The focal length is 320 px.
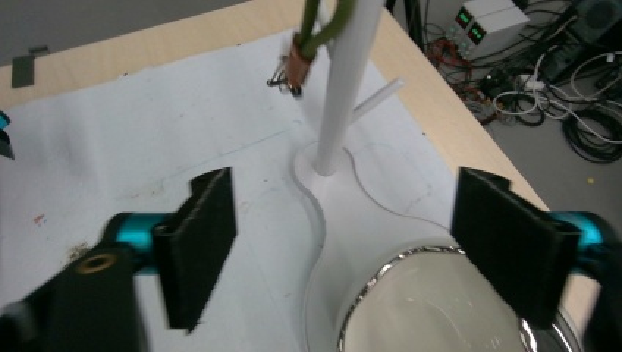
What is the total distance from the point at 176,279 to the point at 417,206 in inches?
10.46

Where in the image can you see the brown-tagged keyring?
(298, 62)

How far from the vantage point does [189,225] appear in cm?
7.1

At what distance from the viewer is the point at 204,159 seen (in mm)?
306

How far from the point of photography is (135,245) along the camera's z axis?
70 mm

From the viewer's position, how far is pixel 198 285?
0.074 metres

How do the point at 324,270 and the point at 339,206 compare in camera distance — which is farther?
the point at 339,206

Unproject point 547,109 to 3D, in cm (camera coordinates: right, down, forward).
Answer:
(88.0, -24.6, 117.4)

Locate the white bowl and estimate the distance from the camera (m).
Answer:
[432, 308], 0.242 m

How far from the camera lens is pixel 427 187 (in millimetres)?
309

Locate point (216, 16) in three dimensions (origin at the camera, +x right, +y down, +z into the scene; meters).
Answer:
(-0.123, -0.207, 0.413)

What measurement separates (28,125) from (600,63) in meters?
1.640

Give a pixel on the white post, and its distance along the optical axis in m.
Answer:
(341, 96), 0.193 m

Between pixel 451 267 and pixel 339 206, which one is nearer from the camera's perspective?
pixel 451 267

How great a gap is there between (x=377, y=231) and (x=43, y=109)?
13.73 inches

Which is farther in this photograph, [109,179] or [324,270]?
[109,179]

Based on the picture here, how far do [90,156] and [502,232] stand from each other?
13.37 inches

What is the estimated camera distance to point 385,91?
222 millimetres

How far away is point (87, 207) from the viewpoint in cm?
27.9

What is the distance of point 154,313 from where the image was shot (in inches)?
9.74
